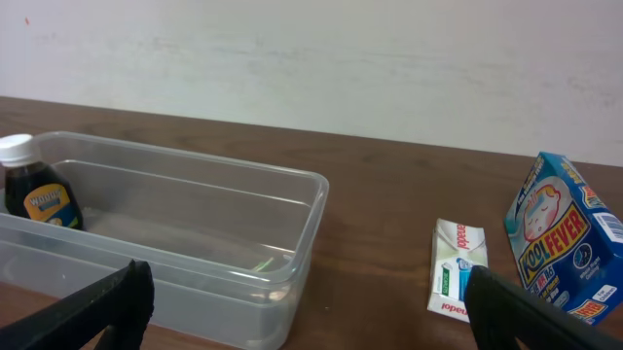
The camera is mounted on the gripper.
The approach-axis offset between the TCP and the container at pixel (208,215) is 227 mm.
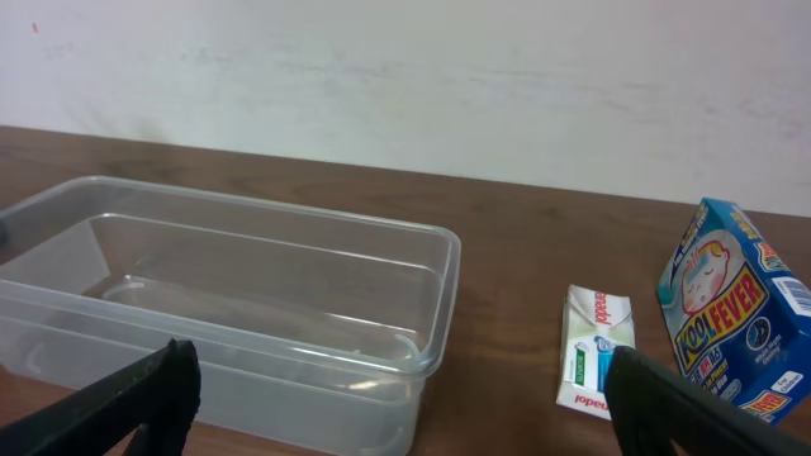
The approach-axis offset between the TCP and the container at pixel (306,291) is 221 mm.
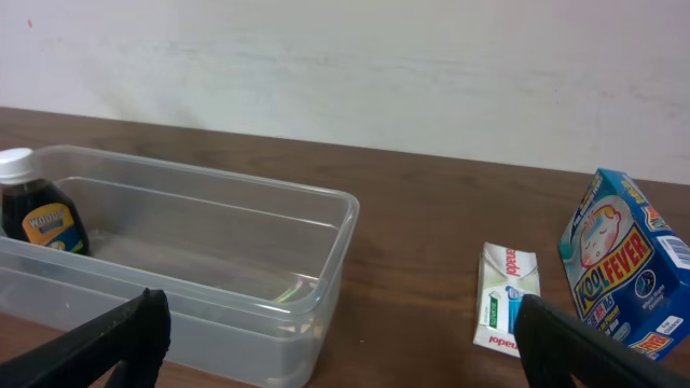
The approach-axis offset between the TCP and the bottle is 186 mm.
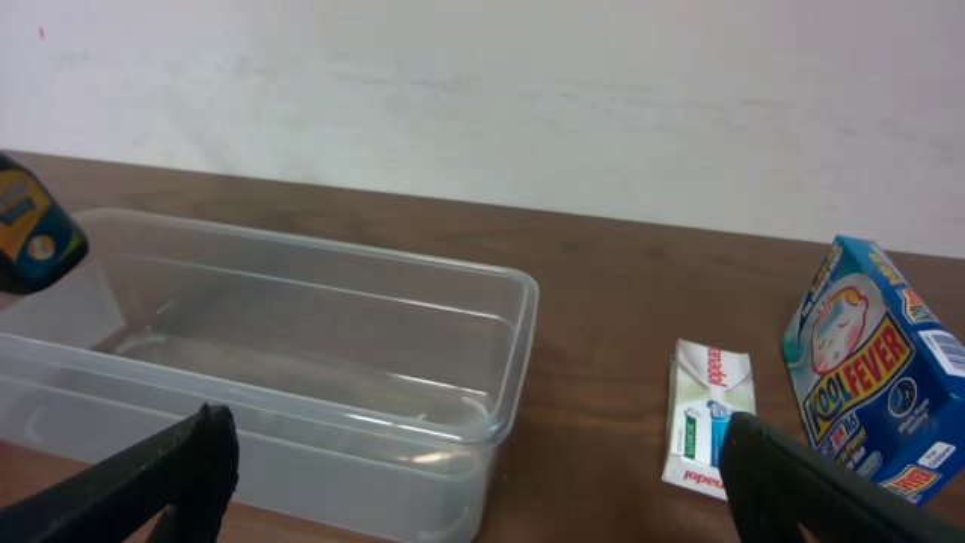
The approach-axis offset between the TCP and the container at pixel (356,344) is 222 mm.
